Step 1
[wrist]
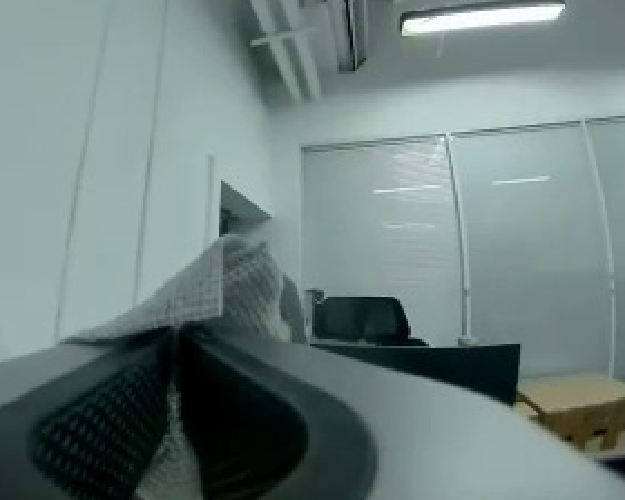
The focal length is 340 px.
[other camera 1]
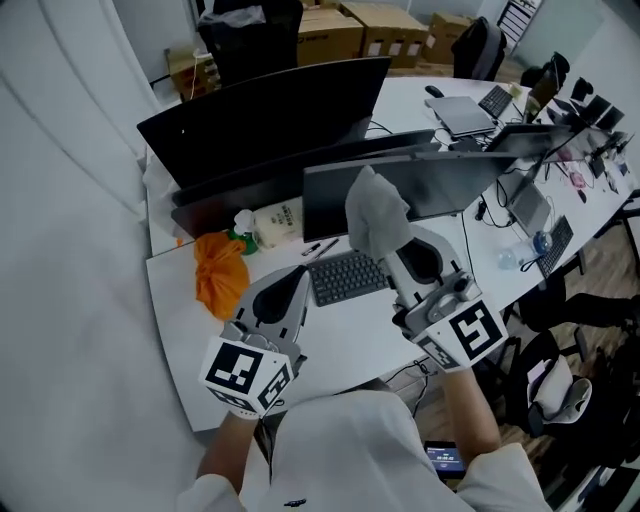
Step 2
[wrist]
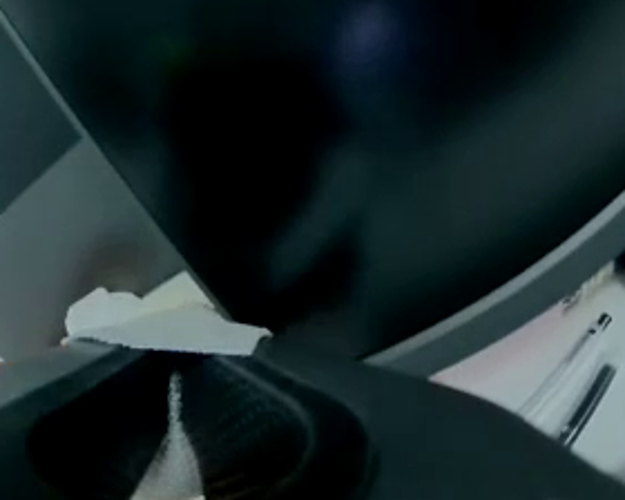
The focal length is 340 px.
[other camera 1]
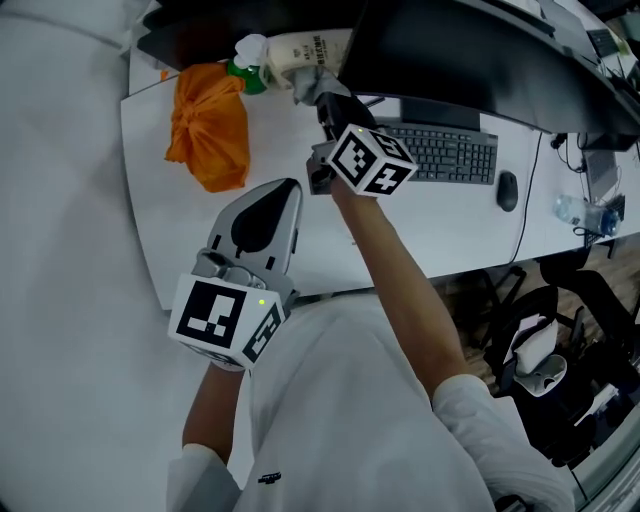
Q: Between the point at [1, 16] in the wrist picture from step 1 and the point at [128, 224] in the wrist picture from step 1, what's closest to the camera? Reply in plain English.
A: The point at [1, 16] in the wrist picture from step 1 is nearer.
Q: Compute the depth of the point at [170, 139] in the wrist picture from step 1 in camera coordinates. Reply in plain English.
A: Depth: 119 cm.
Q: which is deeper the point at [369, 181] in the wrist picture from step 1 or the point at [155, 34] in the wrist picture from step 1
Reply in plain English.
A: The more distant is the point at [369, 181] in the wrist picture from step 1.
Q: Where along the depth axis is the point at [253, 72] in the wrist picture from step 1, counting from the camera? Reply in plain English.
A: I'd estimate 245 cm.
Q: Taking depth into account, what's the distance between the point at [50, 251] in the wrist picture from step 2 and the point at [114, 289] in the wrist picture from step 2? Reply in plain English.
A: They're about 6 cm apart.
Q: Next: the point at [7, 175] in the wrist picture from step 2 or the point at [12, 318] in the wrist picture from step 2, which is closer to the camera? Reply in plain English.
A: The closer one is the point at [12, 318] in the wrist picture from step 2.
